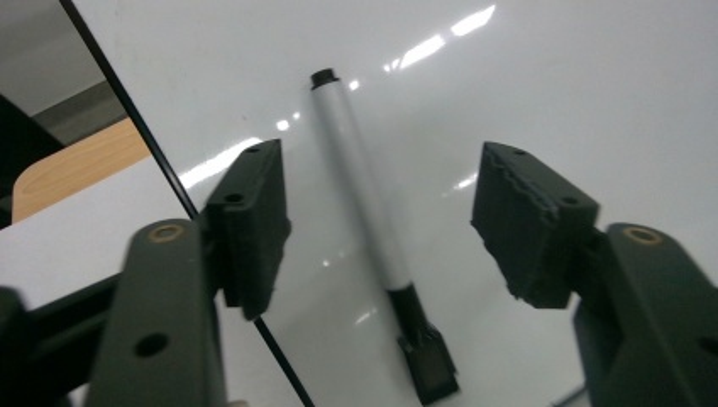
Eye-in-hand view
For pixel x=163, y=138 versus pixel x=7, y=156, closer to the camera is pixel x=163, y=138.
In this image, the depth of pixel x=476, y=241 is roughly 140 mm.
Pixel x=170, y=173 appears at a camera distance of 119 mm.
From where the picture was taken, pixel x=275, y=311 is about 129 mm away.
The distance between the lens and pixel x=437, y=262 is 138 mm.
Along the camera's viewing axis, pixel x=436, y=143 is 134 mm out.
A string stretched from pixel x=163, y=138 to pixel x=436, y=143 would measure 92 mm.
